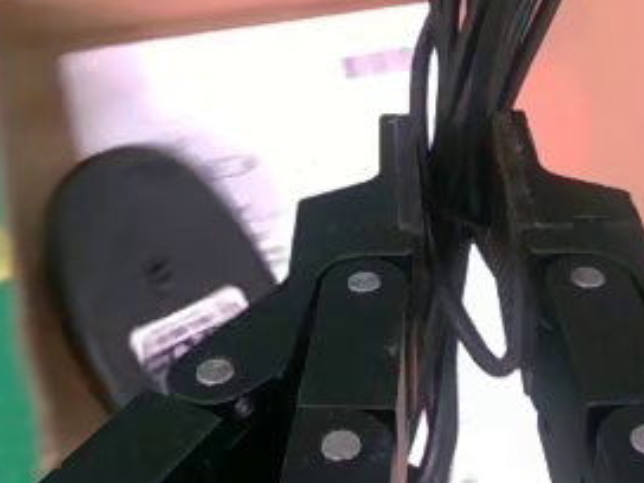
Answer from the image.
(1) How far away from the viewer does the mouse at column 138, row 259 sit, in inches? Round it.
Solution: 12
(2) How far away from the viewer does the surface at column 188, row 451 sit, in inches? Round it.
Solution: 4
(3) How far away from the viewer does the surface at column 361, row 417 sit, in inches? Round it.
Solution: 4
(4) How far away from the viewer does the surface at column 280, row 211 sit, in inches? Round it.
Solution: 14
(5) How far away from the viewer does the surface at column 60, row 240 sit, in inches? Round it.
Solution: 12
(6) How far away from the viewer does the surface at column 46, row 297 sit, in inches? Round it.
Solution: 12
